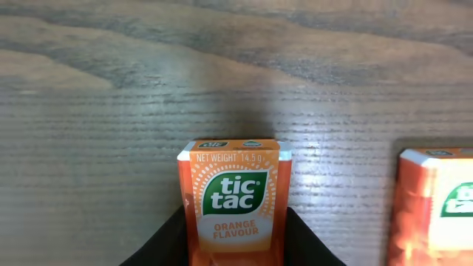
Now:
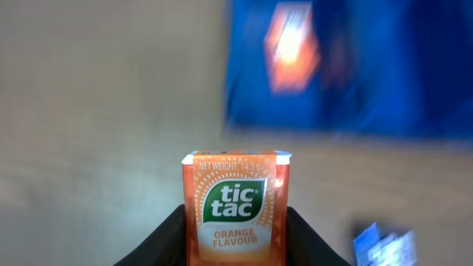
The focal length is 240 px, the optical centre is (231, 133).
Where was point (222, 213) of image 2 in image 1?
moved
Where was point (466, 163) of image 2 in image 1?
out of view
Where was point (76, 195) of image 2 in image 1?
[212, 84]
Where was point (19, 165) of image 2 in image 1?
[71, 28]
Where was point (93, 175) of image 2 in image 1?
[239, 36]
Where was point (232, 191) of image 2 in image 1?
moved
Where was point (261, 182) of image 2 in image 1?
moved
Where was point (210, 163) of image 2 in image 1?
moved
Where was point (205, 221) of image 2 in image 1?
moved
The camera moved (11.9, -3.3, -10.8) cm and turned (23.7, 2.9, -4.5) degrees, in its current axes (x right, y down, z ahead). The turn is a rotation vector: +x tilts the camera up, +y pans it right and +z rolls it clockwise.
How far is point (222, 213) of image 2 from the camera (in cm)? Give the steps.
Match in image 1: it moved, so can't triangulate
Depth ≈ 7.5 cm
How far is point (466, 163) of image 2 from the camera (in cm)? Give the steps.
Match in image 1: out of view, so can't triangulate
Depth ≈ 23.1 cm
